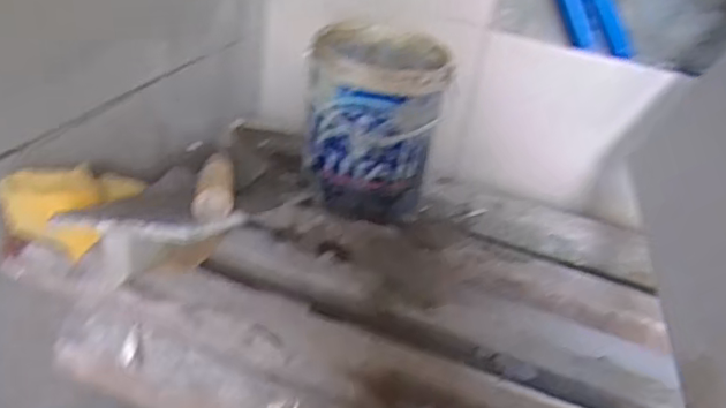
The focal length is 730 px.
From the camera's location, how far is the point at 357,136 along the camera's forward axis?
858mm

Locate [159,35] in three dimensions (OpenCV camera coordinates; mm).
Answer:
(-256, -213, 914)

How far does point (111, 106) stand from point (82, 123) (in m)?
0.051

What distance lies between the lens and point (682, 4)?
1075mm

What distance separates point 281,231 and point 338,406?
340 millimetres

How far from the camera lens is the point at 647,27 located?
1.115 m

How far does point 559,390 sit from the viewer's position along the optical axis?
74.5cm

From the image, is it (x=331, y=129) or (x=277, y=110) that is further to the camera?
(x=277, y=110)

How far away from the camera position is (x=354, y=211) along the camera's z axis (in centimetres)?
91.6

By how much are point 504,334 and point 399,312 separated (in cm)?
12.1

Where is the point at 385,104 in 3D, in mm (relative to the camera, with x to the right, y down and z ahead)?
(26, -115, 838)

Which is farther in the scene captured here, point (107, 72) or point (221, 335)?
point (107, 72)

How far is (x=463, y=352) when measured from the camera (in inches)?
30.17

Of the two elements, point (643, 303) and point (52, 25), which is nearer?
point (52, 25)

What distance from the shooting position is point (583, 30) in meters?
1.093

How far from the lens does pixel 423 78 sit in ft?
2.747

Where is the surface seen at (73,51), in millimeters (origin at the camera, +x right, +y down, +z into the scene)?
(-312, -165, 782)

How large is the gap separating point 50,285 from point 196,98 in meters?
0.390

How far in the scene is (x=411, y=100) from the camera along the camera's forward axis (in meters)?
0.843

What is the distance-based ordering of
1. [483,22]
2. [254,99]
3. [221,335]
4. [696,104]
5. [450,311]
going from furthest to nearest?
[254,99] > [483,22] > [696,104] > [450,311] > [221,335]

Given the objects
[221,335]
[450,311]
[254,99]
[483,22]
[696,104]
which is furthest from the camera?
[254,99]

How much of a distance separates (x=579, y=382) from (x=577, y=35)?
0.571 m

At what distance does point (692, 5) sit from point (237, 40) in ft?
2.249
